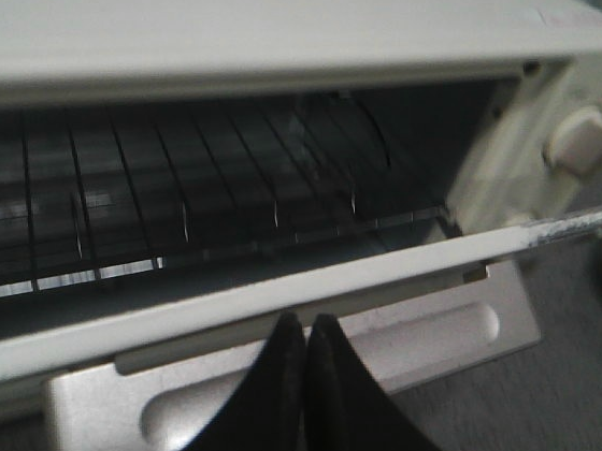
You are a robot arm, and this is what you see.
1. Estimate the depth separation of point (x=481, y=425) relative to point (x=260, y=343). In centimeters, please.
14.0 cm
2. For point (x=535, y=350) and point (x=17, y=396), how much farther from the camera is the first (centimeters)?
20.0 cm
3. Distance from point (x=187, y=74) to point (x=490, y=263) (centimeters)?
12.4 cm
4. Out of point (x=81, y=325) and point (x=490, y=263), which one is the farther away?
Point (x=490, y=263)
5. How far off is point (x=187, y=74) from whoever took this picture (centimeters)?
15.4 cm
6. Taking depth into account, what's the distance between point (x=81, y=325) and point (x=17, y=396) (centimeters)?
2.3 cm
